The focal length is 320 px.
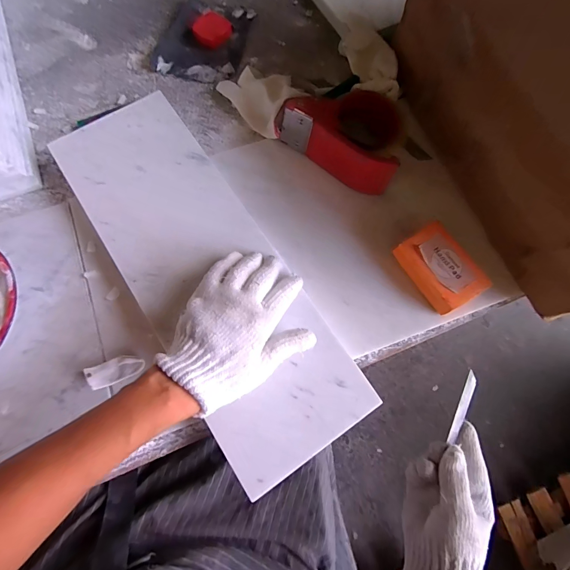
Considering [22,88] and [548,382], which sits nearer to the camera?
[22,88]

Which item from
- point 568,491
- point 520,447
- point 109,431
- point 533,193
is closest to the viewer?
point 109,431

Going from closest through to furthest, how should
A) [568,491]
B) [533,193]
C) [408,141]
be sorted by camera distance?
[533,193]
[408,141]
[568,491]

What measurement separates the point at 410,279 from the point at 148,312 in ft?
0.956

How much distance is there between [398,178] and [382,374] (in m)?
0.817

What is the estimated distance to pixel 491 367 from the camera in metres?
1.119

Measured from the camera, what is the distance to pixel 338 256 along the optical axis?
1.279 ft

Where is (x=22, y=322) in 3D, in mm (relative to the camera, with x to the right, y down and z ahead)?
(-290, 42, 356)

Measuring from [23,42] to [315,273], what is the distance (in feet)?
1.870

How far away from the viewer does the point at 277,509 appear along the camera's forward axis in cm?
36.9

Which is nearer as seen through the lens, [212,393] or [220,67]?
[212,393]

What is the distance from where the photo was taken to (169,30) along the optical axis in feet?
1.621

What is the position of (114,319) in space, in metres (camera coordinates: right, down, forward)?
(-0.189, 0.039, 0.357)

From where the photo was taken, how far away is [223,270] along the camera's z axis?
31.0 cm

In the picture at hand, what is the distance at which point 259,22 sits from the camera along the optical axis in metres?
0.503

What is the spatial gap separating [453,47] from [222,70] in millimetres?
309

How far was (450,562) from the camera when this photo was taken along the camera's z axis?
0.270m

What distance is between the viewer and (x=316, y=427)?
0.309 metres

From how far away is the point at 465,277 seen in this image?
1.159ft

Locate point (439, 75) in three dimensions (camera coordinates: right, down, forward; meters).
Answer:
(0.181, -0.246, 0.378)

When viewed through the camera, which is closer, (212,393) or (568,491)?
(212,393)

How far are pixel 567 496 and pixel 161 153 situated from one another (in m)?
1.294

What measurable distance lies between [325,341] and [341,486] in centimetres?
88.9
